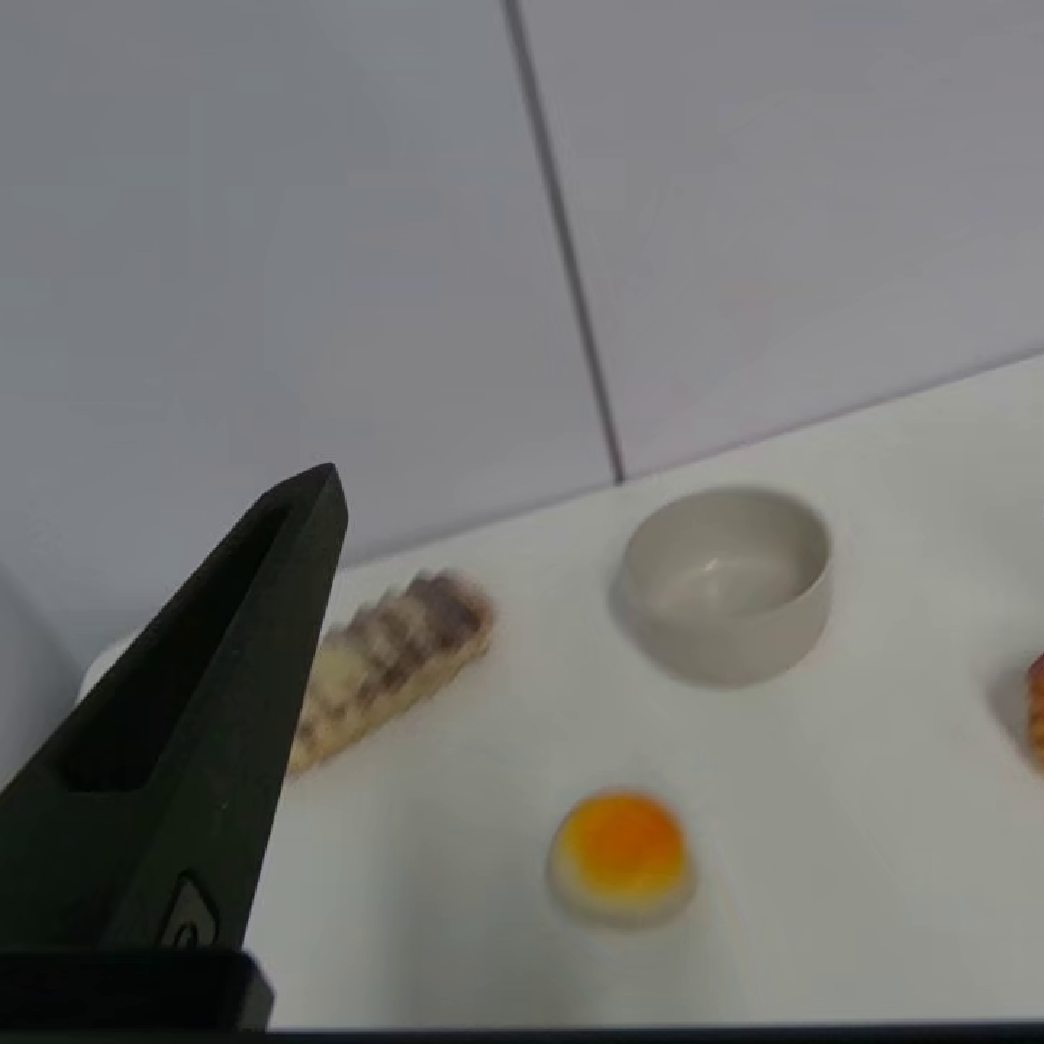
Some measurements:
**Question:** Is the orange-topped bun seen at (621, 879) more than 5 inches wide, edge to edge?
**Answer:** No

**Question:** What is the depth value of the orange-topped bun seen at (621, 879)?
**Answer:** 15.2 inches

